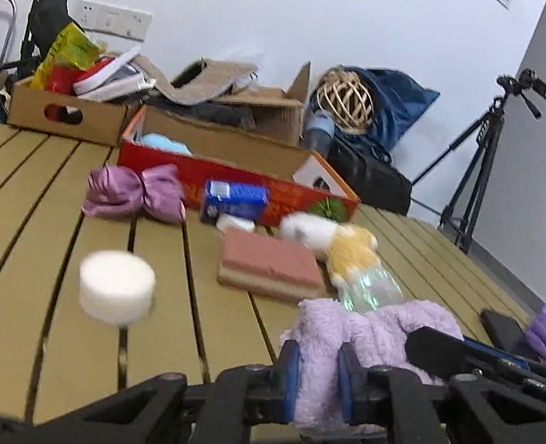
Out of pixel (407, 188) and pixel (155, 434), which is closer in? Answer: pixel (155, 434)
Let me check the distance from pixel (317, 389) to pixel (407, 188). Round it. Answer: 39 in
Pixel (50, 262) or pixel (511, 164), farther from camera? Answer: pixel (511, 164)
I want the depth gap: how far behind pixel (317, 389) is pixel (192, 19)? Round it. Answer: 36 in
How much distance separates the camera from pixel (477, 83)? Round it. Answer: 53 in
